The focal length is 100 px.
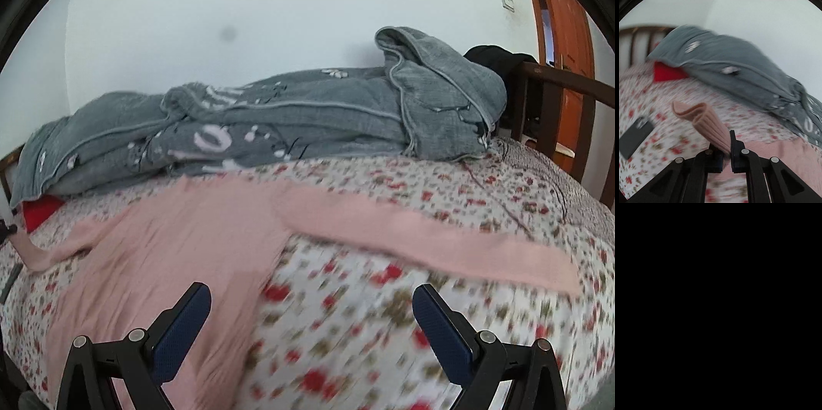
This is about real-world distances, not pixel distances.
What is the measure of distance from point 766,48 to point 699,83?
0.56m

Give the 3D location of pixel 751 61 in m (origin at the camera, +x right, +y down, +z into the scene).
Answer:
(0.137, -0.184, 0.397)

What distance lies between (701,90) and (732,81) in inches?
6.90

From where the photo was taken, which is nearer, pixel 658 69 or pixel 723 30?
pixel 658 69

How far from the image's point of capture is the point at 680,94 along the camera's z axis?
1.389ft

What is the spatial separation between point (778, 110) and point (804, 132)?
0.731 feet

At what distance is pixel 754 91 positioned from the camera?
1.361 ft

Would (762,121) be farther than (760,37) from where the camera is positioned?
No

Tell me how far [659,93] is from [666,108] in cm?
12.2

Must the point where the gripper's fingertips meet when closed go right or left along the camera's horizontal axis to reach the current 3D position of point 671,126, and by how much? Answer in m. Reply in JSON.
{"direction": "left", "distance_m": 0.155}

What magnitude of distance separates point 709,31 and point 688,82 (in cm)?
39.7

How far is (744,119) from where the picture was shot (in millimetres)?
385

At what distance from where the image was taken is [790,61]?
21.71 inches

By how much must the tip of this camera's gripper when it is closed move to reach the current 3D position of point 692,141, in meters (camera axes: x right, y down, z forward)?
(-0.083, 0.062, 0.108)

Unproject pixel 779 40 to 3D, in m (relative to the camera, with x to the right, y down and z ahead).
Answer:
(0.445, -0.489, 0.526)

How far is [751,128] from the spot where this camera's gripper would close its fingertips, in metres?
0.26

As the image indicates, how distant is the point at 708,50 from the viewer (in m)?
0.42

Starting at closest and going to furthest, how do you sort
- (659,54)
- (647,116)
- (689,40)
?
(647,116), (659,54), (689,40)

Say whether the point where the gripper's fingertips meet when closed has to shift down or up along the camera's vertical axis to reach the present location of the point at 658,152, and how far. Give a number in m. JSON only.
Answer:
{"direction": "down", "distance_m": 0.074}

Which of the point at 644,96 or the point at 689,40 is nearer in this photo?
the point at 644,96

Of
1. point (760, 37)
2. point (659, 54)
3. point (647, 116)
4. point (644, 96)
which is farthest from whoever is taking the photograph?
point (760, 37)

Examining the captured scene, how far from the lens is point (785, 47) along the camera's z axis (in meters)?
0.53

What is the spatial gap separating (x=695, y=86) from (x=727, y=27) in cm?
61.0

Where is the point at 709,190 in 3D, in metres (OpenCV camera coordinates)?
(-0.025, 0.180, 0.132)

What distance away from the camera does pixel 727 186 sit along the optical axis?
0.15 meters

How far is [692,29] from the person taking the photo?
1.641 ft

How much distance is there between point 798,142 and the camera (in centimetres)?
32.4
